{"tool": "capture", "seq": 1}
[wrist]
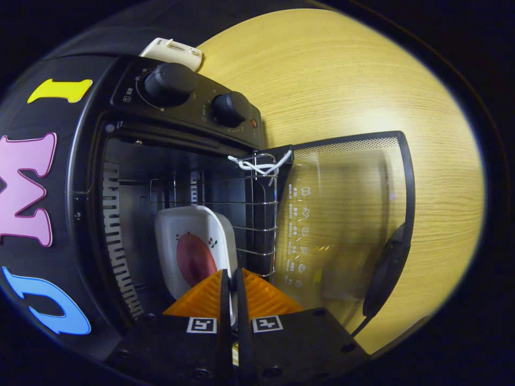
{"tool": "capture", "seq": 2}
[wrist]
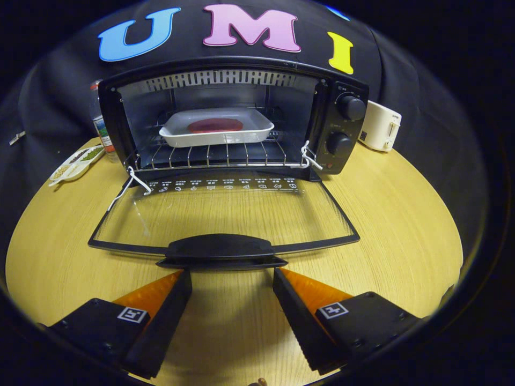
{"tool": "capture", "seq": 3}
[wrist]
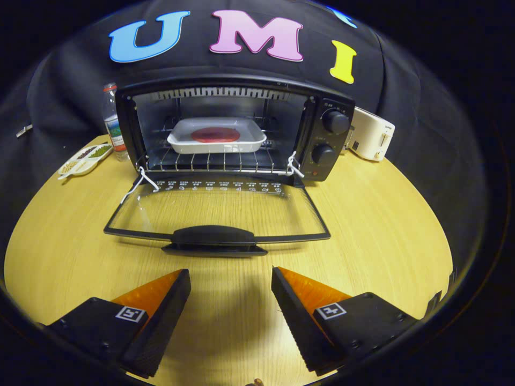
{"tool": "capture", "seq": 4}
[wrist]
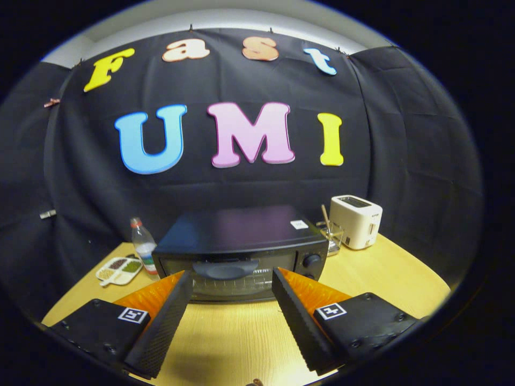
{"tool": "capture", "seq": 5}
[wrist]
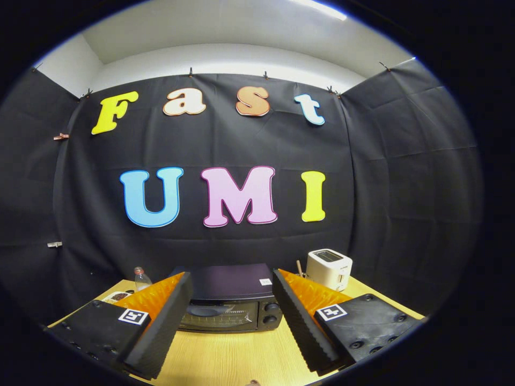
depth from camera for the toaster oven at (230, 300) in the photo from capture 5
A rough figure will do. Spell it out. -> thirty-three centimetres
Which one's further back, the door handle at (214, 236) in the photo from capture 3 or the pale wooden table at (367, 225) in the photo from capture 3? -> the pale wooden table
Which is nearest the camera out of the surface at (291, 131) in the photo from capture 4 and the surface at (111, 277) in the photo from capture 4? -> the surface at (111, 277) in the photo from capture 4
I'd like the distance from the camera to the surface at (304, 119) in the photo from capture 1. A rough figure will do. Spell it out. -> nineteen centimetres
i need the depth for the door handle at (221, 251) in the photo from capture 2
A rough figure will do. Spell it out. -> thirteen centimetres
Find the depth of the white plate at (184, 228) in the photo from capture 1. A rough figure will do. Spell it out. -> eighteen centimetres
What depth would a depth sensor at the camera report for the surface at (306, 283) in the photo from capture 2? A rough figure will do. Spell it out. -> eleven centimetres
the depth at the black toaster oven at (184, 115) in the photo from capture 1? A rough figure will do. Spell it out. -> ten centimetres
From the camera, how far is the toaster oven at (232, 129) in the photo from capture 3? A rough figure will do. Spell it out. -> thirty centimetres
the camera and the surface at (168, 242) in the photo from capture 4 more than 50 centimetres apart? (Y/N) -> N
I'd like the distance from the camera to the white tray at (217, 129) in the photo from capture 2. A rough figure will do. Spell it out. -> twenty-two centimetres
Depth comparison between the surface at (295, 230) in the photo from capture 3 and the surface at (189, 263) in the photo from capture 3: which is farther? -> the surface at (295, 230) in the photo from capture 3
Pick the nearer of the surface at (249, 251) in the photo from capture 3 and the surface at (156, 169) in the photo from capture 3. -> the surface at (249, 251) in the photo from capture 3
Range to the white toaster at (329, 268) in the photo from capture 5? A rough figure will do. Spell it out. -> fifty-four centimetres
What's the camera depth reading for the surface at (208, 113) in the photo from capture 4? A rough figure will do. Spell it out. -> sixty-three centimetres
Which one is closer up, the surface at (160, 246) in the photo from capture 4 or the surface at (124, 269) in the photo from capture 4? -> the surface at (160, 246) in the photo from capture 4
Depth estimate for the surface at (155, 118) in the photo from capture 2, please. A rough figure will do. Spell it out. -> twenty-four centimetres
